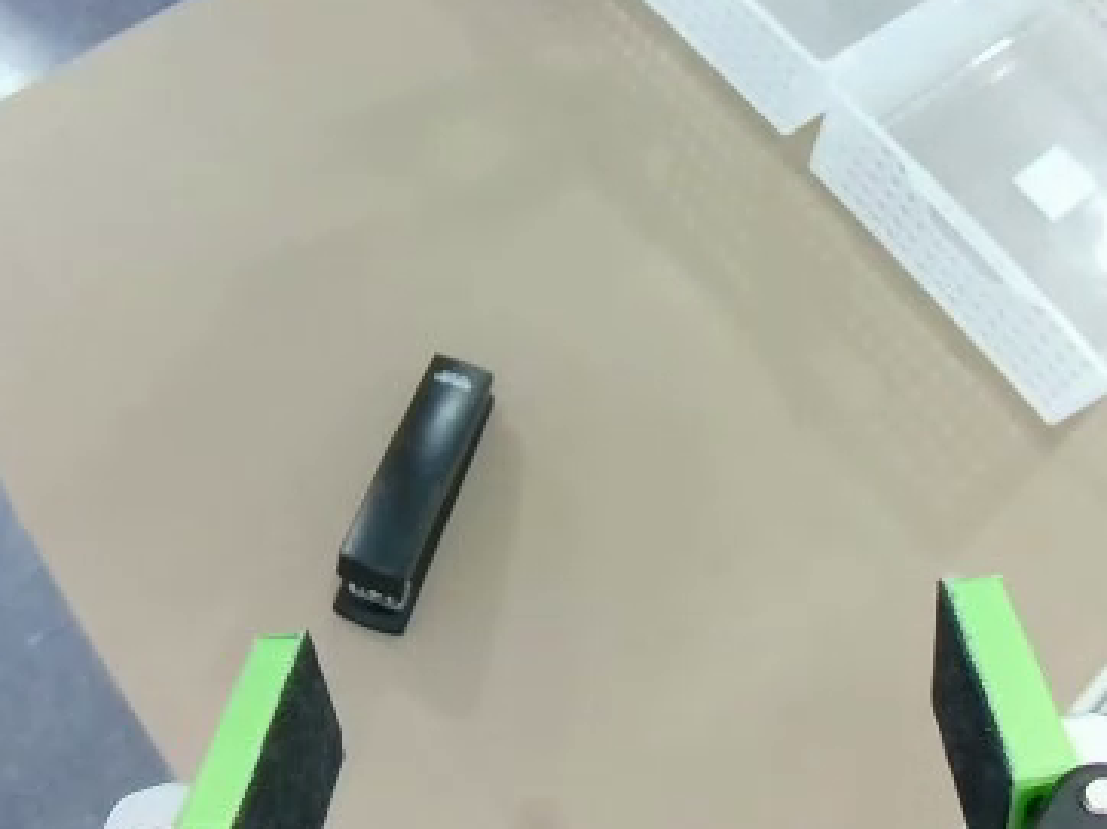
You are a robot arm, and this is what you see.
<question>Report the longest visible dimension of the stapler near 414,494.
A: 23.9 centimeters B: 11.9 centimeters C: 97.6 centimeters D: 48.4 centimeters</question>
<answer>B</answer>
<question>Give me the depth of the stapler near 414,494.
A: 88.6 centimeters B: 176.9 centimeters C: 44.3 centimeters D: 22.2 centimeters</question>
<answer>C</answer>
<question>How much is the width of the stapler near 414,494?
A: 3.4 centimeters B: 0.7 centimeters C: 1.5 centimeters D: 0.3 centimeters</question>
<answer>A</answer>
